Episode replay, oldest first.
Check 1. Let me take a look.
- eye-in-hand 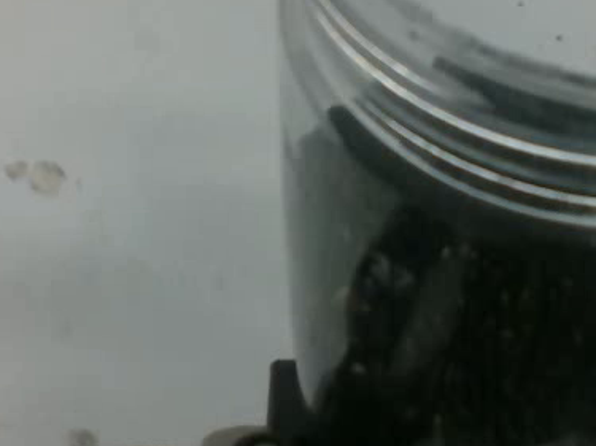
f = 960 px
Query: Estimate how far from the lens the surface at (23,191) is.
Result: 13.0 inches
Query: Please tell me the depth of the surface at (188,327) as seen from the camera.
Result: 11.7 inches
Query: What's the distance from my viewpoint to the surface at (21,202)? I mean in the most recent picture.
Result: 12.9 inches
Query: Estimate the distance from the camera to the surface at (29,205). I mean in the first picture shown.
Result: 12.8 inches
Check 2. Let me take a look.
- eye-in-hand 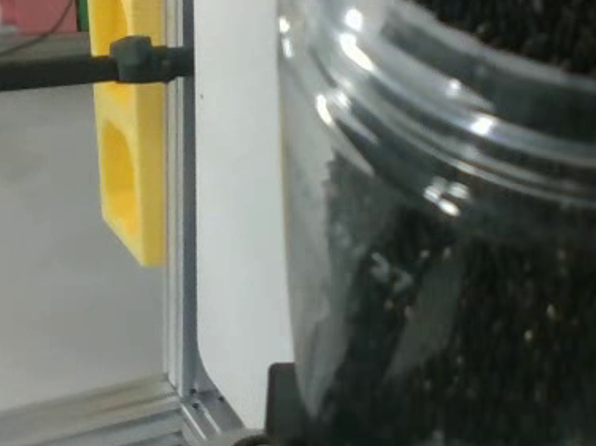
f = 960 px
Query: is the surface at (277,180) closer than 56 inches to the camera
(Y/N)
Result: Y
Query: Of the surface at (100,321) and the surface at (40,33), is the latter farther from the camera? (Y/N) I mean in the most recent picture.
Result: Y
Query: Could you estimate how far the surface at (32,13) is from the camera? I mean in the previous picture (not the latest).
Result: 14.7 inches
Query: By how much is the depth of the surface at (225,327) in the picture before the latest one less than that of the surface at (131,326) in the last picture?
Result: 35.3 inches
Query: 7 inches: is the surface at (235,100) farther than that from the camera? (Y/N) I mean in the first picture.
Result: Y
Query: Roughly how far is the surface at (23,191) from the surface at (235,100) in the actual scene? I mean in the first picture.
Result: 3.2 inches
